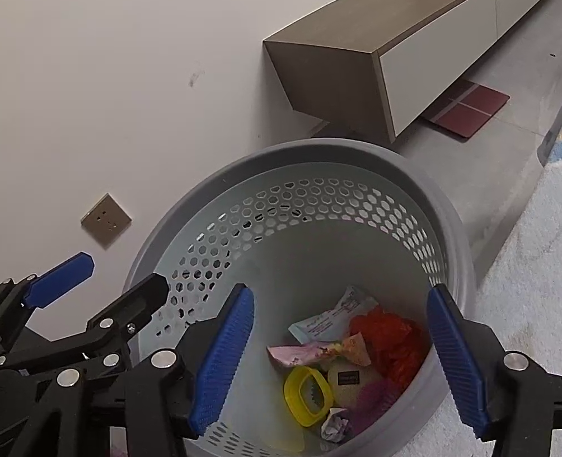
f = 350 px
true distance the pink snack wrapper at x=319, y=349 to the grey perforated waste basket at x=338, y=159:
22.1 cm
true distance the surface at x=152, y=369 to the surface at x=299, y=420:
36.9 cm
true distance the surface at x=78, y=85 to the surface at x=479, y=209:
87.3 cm
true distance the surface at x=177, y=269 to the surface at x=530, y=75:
120.6 cm
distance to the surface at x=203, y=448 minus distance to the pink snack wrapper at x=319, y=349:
-19.8 cm
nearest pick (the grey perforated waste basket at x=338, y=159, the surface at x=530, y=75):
The grey perforated waste basket at x=338, y=159
